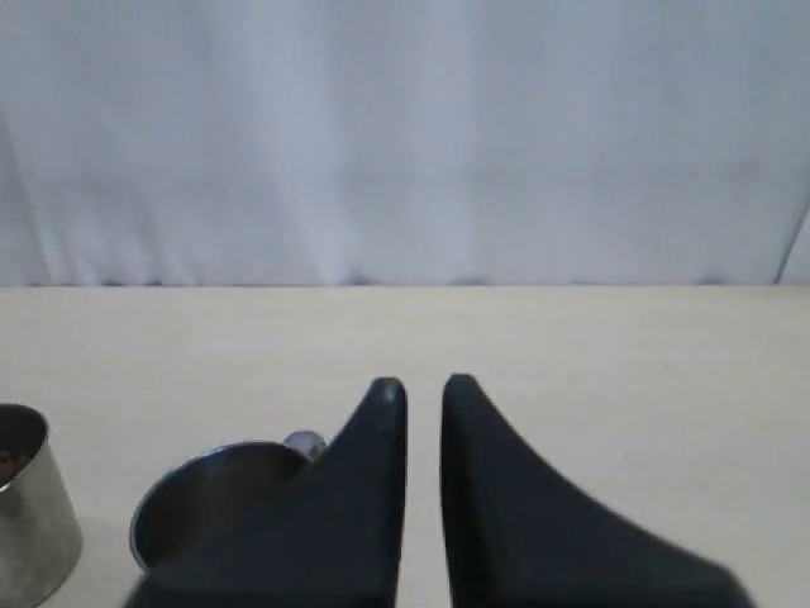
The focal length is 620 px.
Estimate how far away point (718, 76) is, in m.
0.534
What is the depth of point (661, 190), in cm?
59.0
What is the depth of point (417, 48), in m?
0.531
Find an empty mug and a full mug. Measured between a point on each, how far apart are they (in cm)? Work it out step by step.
Empty mug: pixel (222, 487), depth ≈ 33.3 cm
Full mug: pixel (23, 495), depth ≈ 31.8 cm
Difference across the image ≈ 9.6 cm
Depth difference = 33.3 - 31.8 = 1.5 cm
Distance = sqrt(difference across the image^2 + depth difference^2) = sqrt(9.6^2 + 1.5^2) = 9.7 cm
